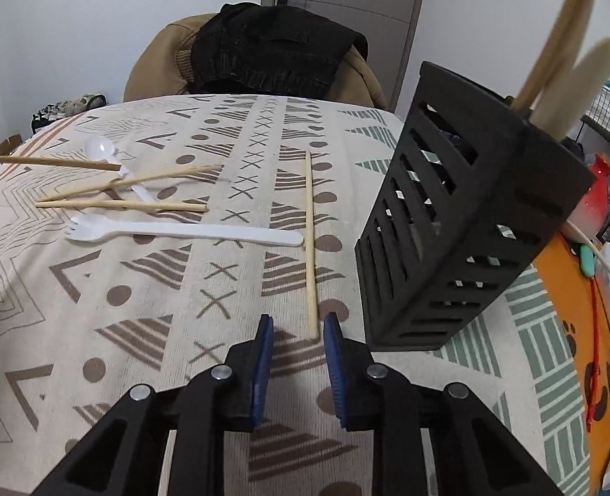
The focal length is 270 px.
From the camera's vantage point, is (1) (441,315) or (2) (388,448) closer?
(2) (388,448)

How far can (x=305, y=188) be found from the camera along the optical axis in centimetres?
21.3

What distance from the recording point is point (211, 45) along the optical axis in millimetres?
362

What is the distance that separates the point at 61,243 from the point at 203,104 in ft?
0.92

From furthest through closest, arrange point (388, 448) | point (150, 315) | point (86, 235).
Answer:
point (86, 235)
point (150, 315)
point (388, 448)

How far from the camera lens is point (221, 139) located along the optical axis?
25.8 cm

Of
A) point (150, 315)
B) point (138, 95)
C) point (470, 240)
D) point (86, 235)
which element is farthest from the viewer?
point (138, 95)

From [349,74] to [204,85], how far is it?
0.875ft

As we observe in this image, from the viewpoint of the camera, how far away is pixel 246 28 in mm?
380

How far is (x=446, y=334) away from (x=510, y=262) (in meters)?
0.06

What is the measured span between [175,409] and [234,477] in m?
0.05

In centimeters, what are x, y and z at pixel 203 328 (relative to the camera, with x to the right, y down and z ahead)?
(-5.1, 4.0, 12.6)

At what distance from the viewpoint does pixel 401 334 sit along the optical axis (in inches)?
4.61

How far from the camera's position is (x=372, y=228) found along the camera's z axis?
15.1cm

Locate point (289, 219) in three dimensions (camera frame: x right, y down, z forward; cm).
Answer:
(-1.0, -1.9, 18.5)

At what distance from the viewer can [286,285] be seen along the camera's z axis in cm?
15.0

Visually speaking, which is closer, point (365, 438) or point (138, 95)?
point (365, 438)

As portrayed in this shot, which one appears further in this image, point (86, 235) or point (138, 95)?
point (138, 95)

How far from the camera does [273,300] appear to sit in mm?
143

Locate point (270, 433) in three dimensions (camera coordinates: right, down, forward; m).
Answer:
(-0.014, 0.079, 0.096)

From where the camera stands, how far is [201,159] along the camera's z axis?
0.23m

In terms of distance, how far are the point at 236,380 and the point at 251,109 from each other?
342 mm

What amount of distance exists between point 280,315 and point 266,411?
0.165ft
